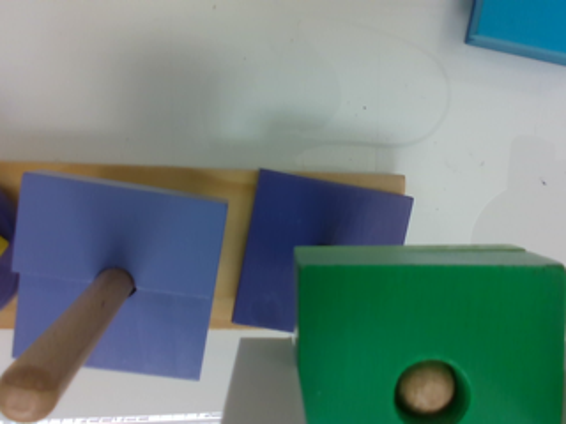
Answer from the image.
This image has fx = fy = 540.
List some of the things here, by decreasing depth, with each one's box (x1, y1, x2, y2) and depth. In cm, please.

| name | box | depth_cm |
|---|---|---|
| blue block | [467, 0, 566, 65] | 28.1 |
| wooden peg board | [0, 163, 405, 329] | 28.0 |
| blue block | [232, 170, 412, 332] | 26.7 |
| blue block | [0, 191, 16, 242] | 25.8 |
| purple wooden block | [14, 276, 210, 380] | 22.0 |
| blue block | [12, 173, 226, 380] | 20.5 |

